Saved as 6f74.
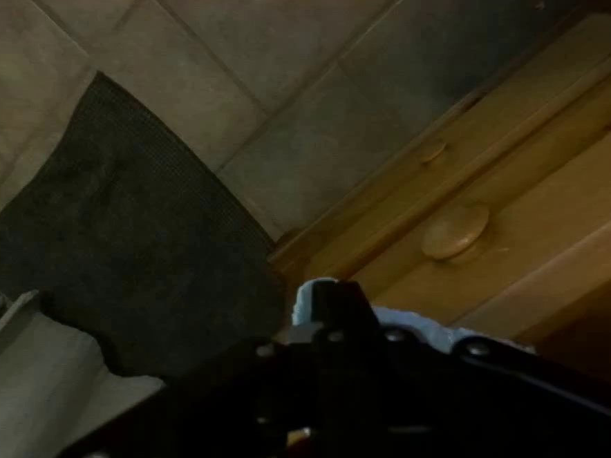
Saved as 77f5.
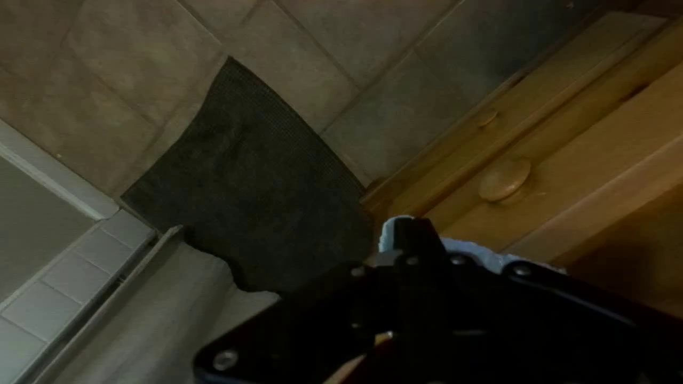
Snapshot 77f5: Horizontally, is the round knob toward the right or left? right
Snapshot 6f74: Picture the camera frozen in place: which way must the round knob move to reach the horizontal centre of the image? left
